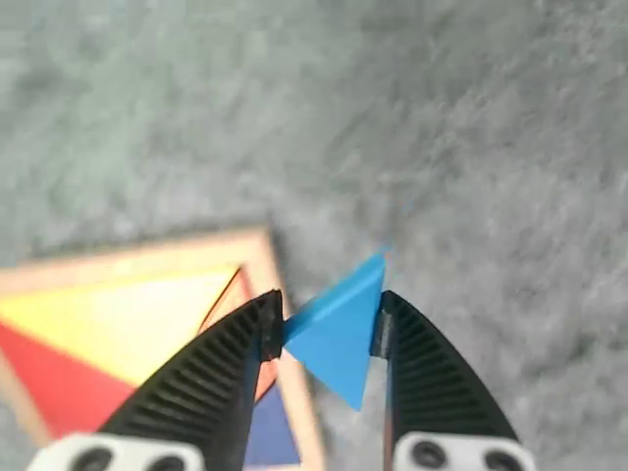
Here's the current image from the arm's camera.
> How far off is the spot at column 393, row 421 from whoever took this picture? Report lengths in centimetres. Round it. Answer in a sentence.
The depth is 8 centimeters.
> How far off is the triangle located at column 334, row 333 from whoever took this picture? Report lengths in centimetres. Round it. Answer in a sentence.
It's 12 centimeters away.
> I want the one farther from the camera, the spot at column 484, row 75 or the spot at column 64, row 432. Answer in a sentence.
It would be the spot at column 64, row 432.
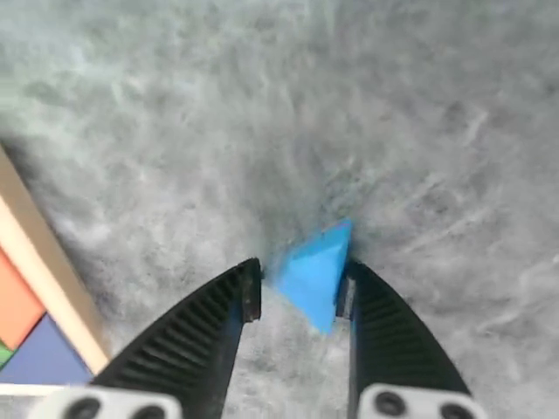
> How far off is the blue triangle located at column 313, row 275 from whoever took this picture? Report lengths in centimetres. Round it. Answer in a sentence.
The depth is 12 centimeters.
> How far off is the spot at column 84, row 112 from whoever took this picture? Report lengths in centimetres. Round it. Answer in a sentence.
It's 10 centimeters away.
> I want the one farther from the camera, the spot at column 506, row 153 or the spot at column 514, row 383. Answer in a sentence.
It would be the spot at column 514, row 383.
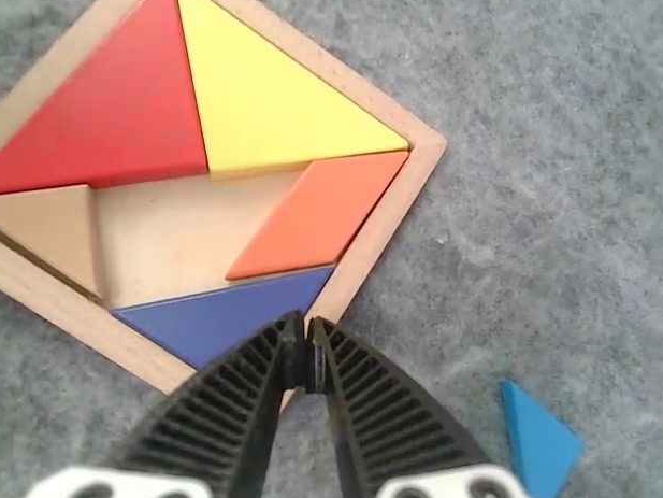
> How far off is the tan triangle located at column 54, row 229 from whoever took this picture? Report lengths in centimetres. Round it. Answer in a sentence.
The depth is 14 centimeters.
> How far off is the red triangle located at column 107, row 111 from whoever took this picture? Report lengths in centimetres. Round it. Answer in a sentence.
It's 15 centimeters away.
